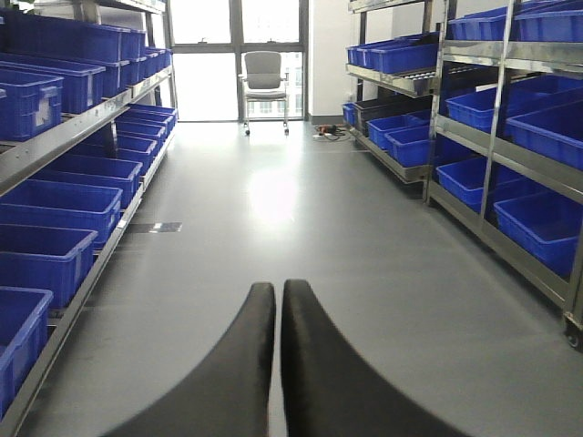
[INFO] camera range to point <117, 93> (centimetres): 221
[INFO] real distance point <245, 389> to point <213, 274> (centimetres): 204
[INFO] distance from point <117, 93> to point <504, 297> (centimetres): 197
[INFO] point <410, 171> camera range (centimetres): 289
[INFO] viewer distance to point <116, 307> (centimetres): 182
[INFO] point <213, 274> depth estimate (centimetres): 206
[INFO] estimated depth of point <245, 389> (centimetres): 7
